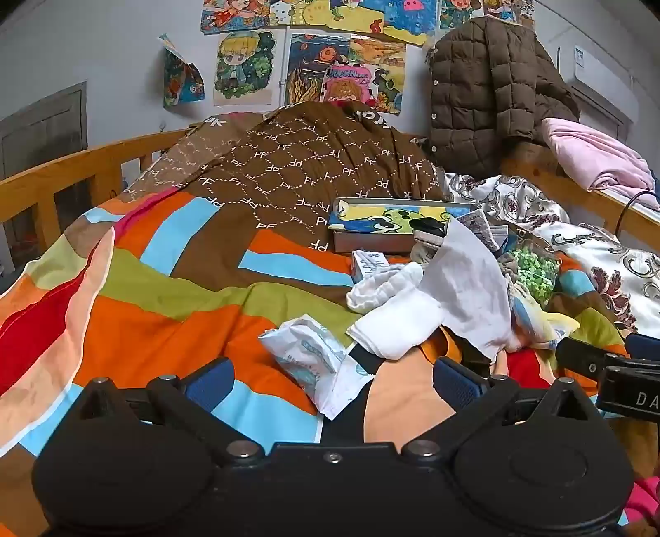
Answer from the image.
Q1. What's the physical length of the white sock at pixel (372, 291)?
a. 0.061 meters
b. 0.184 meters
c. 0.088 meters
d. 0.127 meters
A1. c

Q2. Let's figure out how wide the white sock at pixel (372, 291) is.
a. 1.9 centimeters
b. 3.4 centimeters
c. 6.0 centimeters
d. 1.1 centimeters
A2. b

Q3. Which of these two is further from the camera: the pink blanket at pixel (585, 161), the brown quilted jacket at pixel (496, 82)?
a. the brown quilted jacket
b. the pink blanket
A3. a

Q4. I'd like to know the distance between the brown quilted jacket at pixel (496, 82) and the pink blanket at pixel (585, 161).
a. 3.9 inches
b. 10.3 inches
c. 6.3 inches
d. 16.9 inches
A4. d

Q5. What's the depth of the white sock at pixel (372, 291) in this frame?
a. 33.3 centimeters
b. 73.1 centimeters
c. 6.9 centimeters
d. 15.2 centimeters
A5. a

